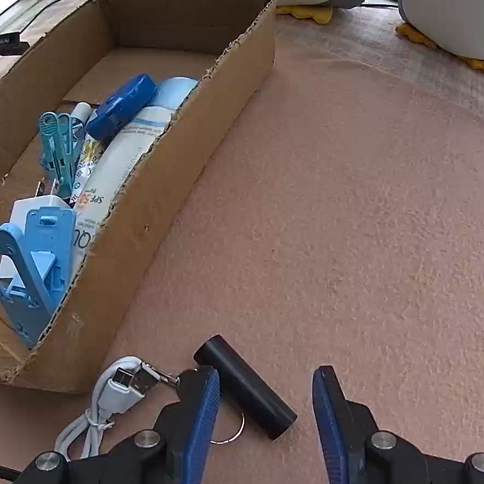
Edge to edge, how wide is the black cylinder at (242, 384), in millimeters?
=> 16 millimeters
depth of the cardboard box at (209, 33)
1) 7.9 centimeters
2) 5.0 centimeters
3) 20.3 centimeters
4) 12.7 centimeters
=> 3
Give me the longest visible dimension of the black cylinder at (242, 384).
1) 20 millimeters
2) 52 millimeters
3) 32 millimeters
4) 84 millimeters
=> 2
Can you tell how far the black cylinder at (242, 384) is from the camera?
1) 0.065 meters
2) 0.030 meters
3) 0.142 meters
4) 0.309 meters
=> 3
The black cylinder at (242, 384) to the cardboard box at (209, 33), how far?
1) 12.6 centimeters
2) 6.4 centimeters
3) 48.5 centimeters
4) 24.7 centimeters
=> 4
